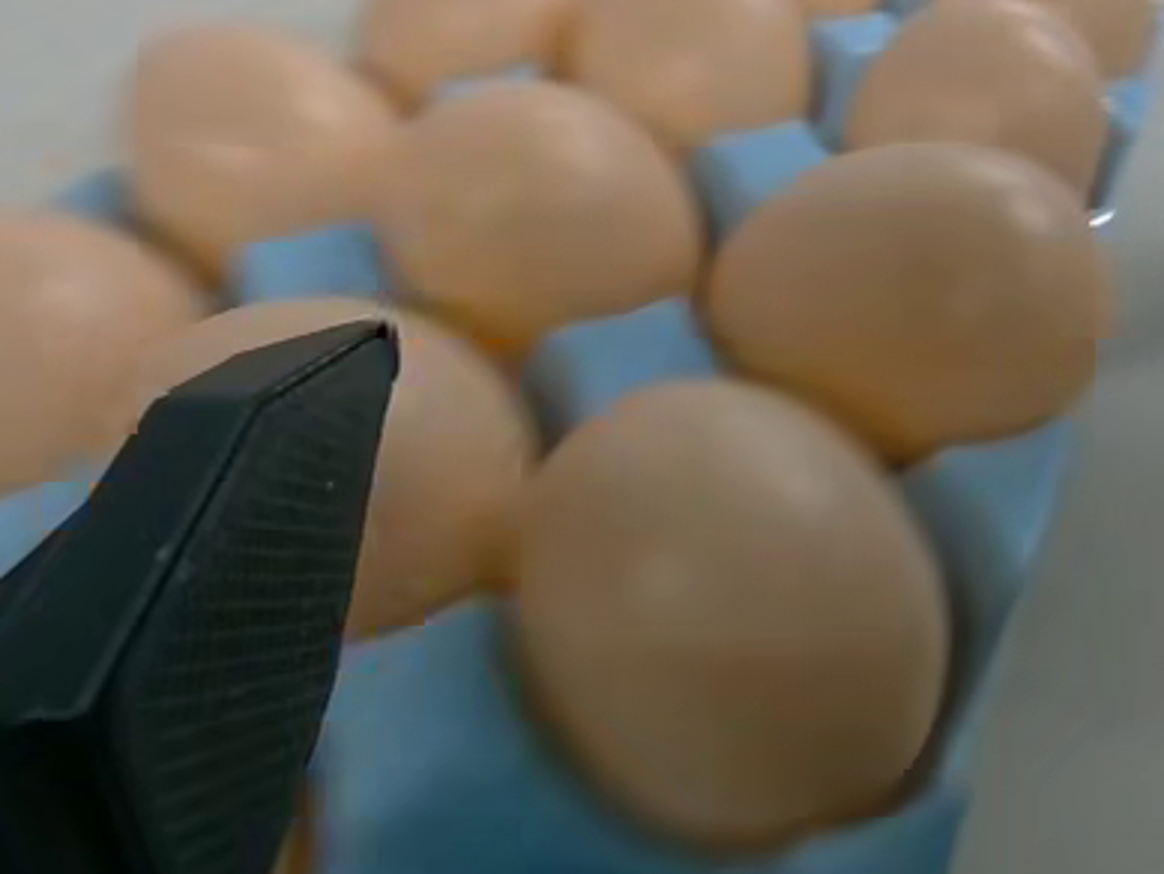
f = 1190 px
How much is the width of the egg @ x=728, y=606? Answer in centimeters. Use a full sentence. The real width of the egg @ x=728, y=606 is roughly 4.1 centimeters.
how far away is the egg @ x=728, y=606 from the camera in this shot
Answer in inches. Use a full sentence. From the lens, the egg @ x=728, y=606 is about 4.2 inches away.
